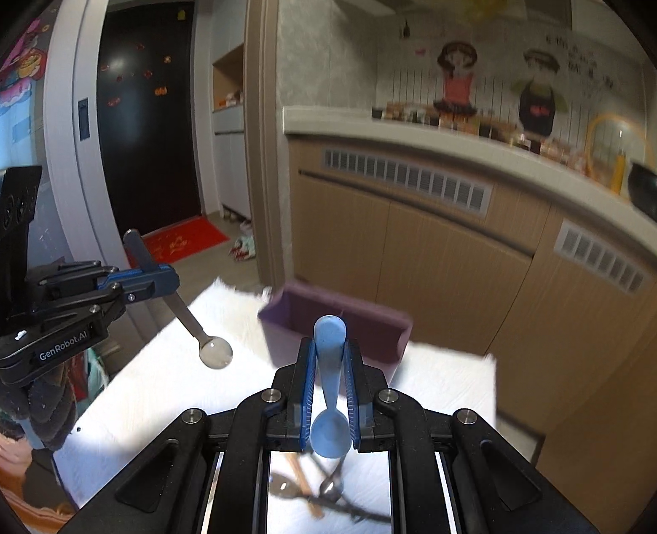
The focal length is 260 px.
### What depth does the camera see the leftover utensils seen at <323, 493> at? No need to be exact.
~22 cm

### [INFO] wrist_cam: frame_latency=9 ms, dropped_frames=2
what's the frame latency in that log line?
9 ms

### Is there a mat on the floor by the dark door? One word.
Yes

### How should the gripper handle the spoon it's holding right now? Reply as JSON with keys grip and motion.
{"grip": "keep a light but firm hold on the handle so it doesn't twist", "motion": "lift it clear of the other utensils before moving sideways"}

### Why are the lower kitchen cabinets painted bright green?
They aren't green; they're a light brown wood tone.

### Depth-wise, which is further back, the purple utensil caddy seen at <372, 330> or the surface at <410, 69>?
the surface at <410, 69>

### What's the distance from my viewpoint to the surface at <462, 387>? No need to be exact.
~34 cm

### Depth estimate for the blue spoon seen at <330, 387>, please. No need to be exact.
~13 cm

